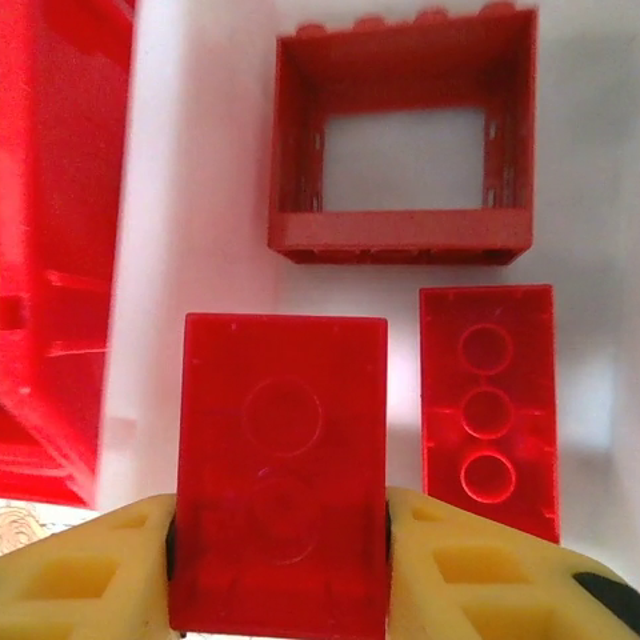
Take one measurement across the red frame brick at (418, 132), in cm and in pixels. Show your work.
Real size ≈ 6.2 cm
Endpoints: (273, 131), (533, 134)
Size in pixels = √((533 − 273)² + (134 − 131)²) = 260 px
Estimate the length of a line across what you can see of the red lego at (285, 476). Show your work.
Real size ≈ 3.1 cm
Endpoints: (179, 473), (384, 480)
Size in pixels = √((384 − 179)² + (480 − 473)²) = 205 px
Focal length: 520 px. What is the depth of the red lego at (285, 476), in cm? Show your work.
Depth = focal length × real size ÷ size in pixels = 520 × 3.1 ÷ 205 = 7.9 cm
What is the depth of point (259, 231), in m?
0.143
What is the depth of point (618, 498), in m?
0.142
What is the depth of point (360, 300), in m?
0.163
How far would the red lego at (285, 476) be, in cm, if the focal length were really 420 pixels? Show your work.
Depth = focal length × real size ÷ size in pixels = 420 × 3.1 ÷ 205 = 6.4 cm
